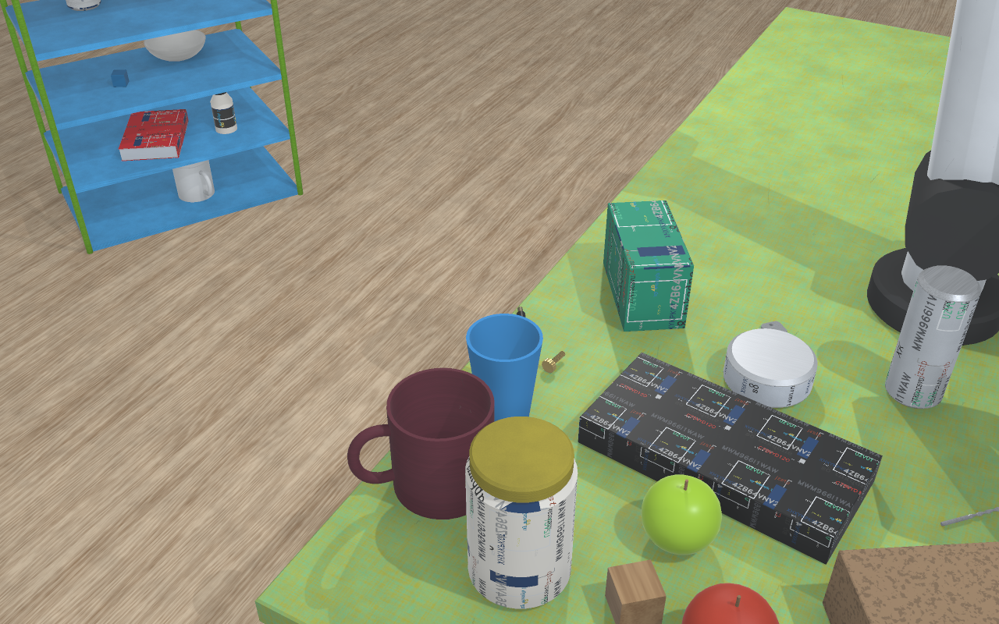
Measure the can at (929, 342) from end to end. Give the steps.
Real span ≈ 13.9 cm
Endpoints: (908, 406), (955, 267)
Span in the image = sqrt((955 - 908)^2 + (406 - 267)^2) = 147 px
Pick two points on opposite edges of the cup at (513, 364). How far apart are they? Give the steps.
Real span ≈ 6.0 cm
Endpoints: (471, 371), (538, 361)
Span in the image = sqrt((538 - 471)^2 + (371 - 361)^2) = 68 px
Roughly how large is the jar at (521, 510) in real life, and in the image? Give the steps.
Real span ≈ 14.8 cm
Endpoints: (521, 416), (521, 608)
Span in the image = 608 - 416 = 192 px
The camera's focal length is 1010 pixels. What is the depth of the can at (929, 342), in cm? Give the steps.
Depth = focal length * real span / span in the image = 1010 * 13.9 / 147 = 95.5 cm
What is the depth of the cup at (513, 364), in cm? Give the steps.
Depth = focal length * real span / span in the image = 1010 * 6.0 / 68 = 89.1 cm
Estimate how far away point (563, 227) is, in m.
2.403
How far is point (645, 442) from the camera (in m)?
0.870
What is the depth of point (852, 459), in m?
0.854
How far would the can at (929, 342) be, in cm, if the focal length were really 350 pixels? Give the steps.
Depth = focal length * real span / span in the image = 350 * 13.9 / 147 = 33.1 cm
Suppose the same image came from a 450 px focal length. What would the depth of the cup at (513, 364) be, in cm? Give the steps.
Depth = focal length * real span / span in the image = 450 * 6.0 / 68 = 39.7 cm
